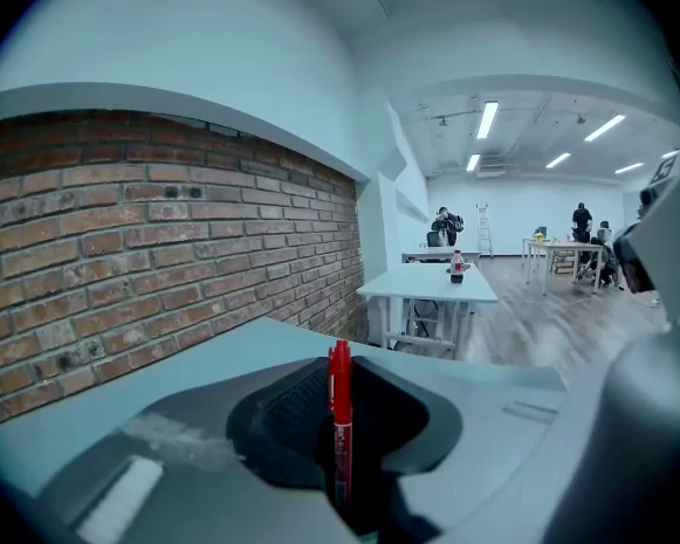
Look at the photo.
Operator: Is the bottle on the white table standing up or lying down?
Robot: Standing up
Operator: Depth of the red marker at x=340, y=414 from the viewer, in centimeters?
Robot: Approx. 9.5 cm
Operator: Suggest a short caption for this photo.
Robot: Gripper view of a bright workshop room
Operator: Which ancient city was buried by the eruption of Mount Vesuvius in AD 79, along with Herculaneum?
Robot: Pompeii was buried by the eruption.
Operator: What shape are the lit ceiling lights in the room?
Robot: Long, thin rectangles
